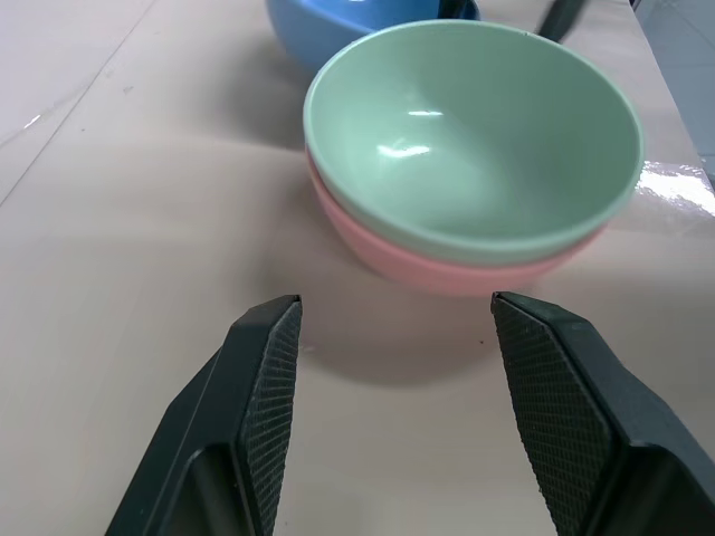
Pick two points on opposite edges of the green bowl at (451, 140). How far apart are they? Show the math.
Actual size ~ 12.6 cm
Edge pixels: (305, 130), (641, 154)
Apparent size = sqrt((641 - 305)**2 + (154 - 130)**2) = 337 px
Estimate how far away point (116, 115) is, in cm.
26.9
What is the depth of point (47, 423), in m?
0.172
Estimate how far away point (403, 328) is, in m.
0.196
